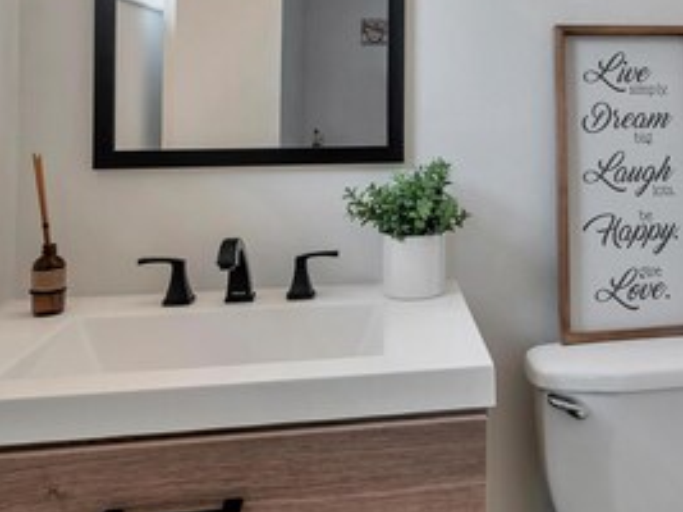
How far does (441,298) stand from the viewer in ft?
4.72

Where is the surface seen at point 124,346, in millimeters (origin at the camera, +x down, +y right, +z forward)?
(144, -351, 1459)

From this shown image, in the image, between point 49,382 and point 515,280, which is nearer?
point 49,382

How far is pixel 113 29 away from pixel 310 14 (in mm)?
355

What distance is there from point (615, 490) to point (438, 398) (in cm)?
52

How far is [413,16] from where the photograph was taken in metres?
1.49

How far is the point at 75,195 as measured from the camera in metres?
1.56

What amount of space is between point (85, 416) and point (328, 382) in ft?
0.95

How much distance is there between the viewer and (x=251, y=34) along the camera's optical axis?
1495mm

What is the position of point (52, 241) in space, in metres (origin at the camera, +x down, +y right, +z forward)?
(-0.04, -0.51, 1.57)

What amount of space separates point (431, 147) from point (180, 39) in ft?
1.71

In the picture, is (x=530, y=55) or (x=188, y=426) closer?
(x=188, y=426)

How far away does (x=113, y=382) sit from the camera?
108cm

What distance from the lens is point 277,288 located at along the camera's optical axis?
1.57 meters

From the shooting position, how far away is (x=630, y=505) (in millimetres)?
1356

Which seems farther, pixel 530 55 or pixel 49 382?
pixel 530 55

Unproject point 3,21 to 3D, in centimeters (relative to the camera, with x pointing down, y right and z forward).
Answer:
(-42, -57, 145)

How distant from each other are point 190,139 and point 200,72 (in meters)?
0.13

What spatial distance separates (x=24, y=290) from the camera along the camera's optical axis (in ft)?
5.22

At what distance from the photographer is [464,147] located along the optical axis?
1526 mm

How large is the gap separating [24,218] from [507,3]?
39.4 inches
